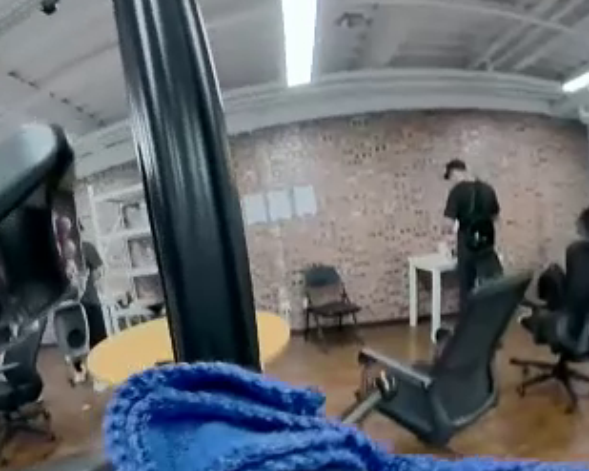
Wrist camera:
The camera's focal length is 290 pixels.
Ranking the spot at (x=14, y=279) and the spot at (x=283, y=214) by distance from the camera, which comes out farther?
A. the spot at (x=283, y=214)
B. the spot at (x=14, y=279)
A.
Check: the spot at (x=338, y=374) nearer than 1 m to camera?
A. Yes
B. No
B.
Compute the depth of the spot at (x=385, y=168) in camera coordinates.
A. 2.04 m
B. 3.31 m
B.
